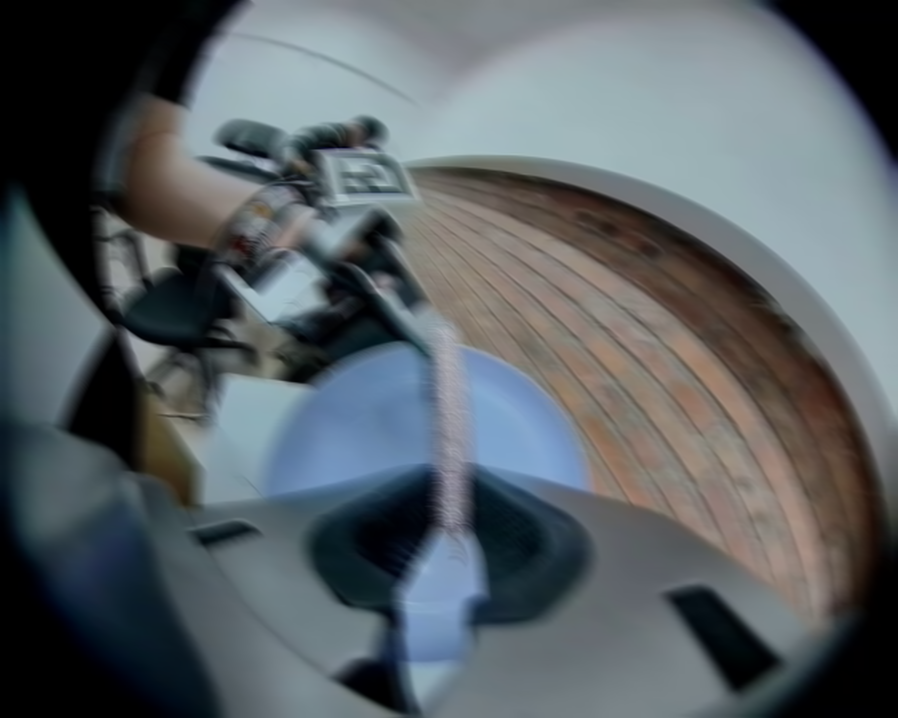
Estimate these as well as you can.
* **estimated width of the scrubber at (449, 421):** 0.020 m
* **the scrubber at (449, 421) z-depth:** 0.110 m
